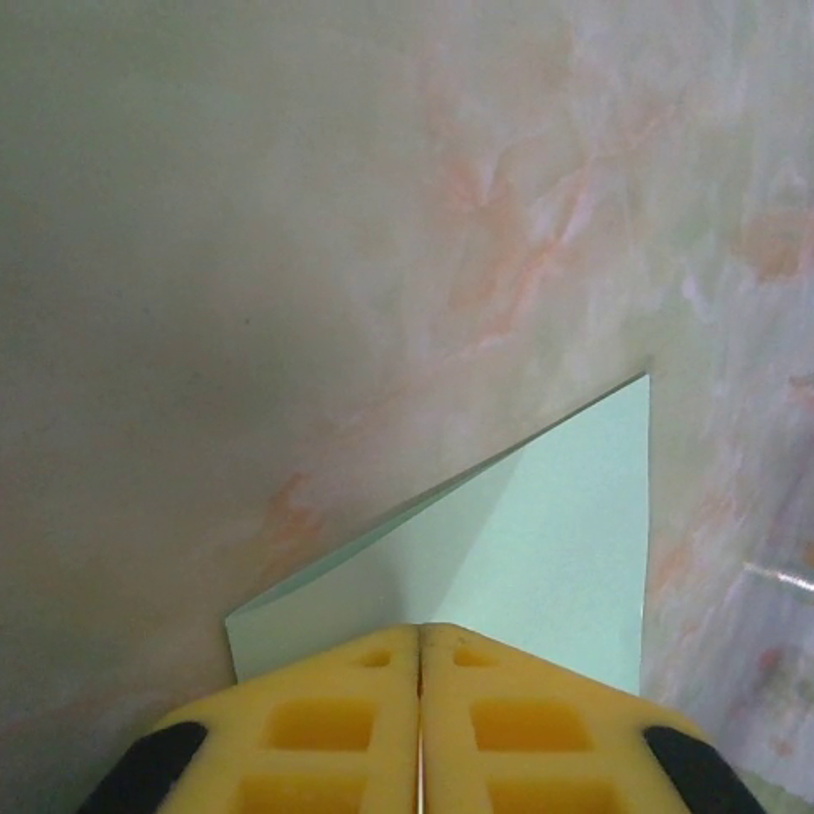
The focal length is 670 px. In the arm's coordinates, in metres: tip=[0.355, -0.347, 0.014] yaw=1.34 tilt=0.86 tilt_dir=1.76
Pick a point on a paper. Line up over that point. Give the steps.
Paper: pixel (526, 555)
Going straight down, the gripper lands at: (412, 611)
Error right in the image ~ 0.028 m
Error up in the image ~ 0.000 m
Image right, in the arm's axes = (cos(yaw), sin(yaw)) = (cos(1.34), sin(1.34)) = (0.229, 0.973)
Image up, in the arm's axes = (-sin(yaw), cos(yaw)) = (-0.973, 0.229)
Move = error right * image right + error up * image up = 0.028 * (0.229, 0.973) + 0.000 * (-0.973, 0.229) = (0.006, 0.027) m
Goal = tip + move = (0.355, -0.347) + (0.006, 0.027) = (0.361, -0.320) m
Distance to move = sqrt(0.006**2 + 0.027**2) = 0.028 m
Already lined up (within 0.02 m)? 0.028 >= 0.02, so no
